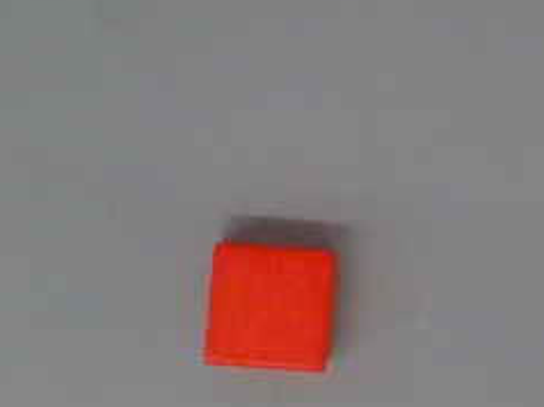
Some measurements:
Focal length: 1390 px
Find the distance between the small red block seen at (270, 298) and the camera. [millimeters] I'd say 506 millimeters.
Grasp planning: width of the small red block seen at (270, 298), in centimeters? 4.4 centimeters
